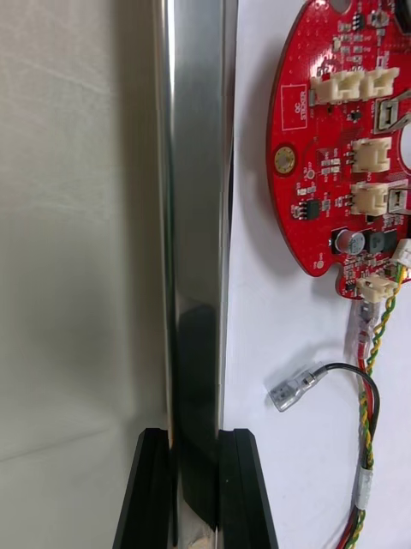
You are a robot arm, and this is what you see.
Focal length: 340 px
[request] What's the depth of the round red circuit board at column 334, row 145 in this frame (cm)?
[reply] 10.2
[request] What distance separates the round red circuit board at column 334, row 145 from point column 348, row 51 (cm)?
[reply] 2.5
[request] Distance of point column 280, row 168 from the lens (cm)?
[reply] 9.8
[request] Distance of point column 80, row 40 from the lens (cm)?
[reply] 7.5
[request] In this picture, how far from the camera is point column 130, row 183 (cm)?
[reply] 8.7
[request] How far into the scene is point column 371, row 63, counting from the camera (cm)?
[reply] 9.8
